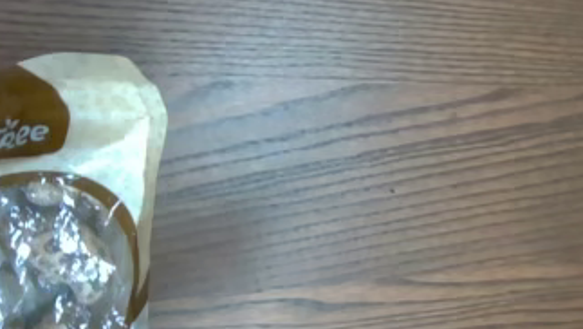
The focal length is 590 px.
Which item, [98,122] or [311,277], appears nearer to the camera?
[98,122]

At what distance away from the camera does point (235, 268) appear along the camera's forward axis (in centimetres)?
33.8

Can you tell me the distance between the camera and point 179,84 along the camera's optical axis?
33.0 cm

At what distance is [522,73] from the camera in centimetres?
37.5

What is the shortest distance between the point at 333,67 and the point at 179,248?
133 mm

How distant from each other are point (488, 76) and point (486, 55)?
0.014 m

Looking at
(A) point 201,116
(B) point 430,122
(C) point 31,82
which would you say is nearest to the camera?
(C) point 31,82

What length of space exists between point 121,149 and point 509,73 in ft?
0.798

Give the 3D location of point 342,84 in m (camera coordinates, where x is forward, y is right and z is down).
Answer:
(0.348, 0.031, -0.047)

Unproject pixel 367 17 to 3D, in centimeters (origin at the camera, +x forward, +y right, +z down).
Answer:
(35.1, 4.6, -8.8)

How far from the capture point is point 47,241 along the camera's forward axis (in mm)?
275

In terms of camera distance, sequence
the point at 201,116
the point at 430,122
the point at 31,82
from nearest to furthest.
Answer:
the point at 31,82
the point at 201,116
the point at 430,122

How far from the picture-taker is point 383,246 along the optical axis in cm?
35.6

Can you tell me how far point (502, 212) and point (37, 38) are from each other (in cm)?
28.4

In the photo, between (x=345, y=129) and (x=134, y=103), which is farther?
(x=345, y=129)

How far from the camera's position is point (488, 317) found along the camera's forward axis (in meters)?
0.373

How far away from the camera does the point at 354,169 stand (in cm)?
35.1

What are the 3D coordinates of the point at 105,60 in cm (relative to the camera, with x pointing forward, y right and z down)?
(28.1, -8.0, -4.6)

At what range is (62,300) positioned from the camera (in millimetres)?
277

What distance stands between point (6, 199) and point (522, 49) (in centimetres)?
30.5

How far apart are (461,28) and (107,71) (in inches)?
8.31

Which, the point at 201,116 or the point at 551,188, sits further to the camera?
the point at 551,188

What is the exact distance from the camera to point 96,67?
0.278 m
